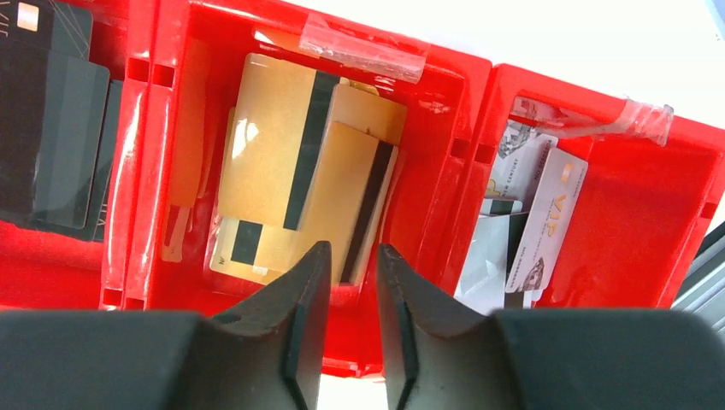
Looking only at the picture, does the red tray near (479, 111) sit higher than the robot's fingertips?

Yep.

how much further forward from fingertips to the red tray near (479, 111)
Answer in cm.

The approach-axis offset between the TCP and the red tray near (479, 111) is 3.7 cm.

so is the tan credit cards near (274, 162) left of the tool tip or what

Yep.

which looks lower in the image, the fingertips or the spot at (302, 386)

In the image, the spot at (302, 386) appears lower than the fingertips.

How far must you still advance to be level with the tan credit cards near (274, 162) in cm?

Projected onto the approach axis, the distance from the fingertips to the tan credit cards near (274, 162) comes to 5.9 cm.

